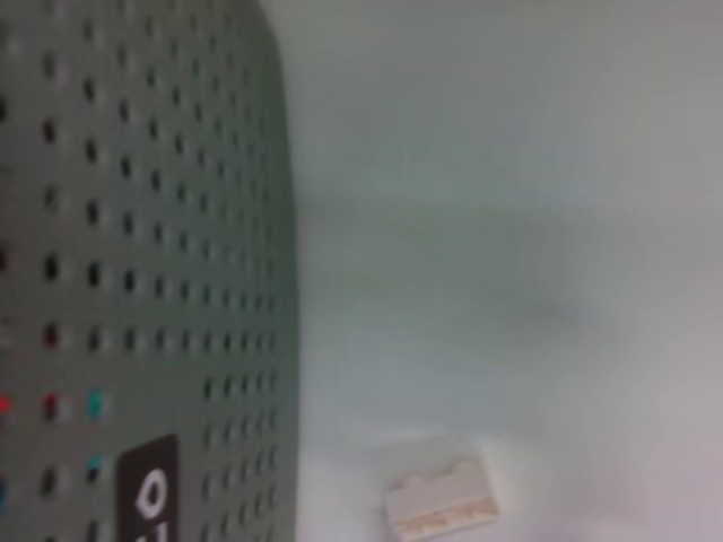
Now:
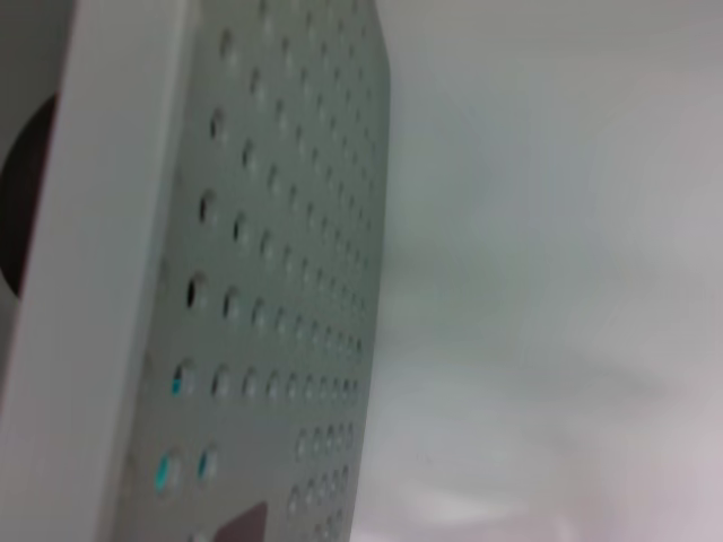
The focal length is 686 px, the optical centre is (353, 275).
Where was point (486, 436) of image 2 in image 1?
[406, 367]
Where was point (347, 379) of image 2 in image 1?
[260, 334]
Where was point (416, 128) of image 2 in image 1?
[310, 103]
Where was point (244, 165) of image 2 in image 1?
[96, 164]
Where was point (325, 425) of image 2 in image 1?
[240, 373]
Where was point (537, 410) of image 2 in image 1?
[446, 337]
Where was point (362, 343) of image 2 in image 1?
[276, 302]
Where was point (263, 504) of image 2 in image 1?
[172, 436]
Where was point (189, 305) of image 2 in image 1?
[52, 280]
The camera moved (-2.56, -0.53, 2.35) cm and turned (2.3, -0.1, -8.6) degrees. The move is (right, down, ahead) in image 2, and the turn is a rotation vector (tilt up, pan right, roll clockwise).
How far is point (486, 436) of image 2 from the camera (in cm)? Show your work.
Same point in image 1: (406, 367)
Lens distortion: small
Corrected for the turn = (406, 367) rotated by (-2.3, 0.1, 8.6) degrees = (391, 402)
Disparity in x = 391 - 486 = -95 px
Pixels from centre = 391 - 353 = 38 px
Depth = (focal length * move right - pixels from centre * move ahead) / disparity = (686 * (-2.56) - 38 * 2.35) / (-95) = (-1756.16 - 89.3) / (-95) = -1845.46 / (-95) = 19.4 cm
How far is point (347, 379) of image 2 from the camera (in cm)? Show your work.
Same point in image 1: (260, 334)
Lens distortion: small
Corrected for the turn = (260, 334) rotated by (-2.3, 0.1, 8.6) degrees = (251, 347)
Disparity in x = 251 - 347 = -96 px
Pixels from centre = 251 - 353 = -102 px
Depth = (focal length * move right - pixels from centre * move ahead) / disparity = (686 * (-2.56) - (-102) * 2.35) / (-96) = (-1756.16 - (-239.7)) / (-96) = -1516.46 / (-96) = 15.8 cm
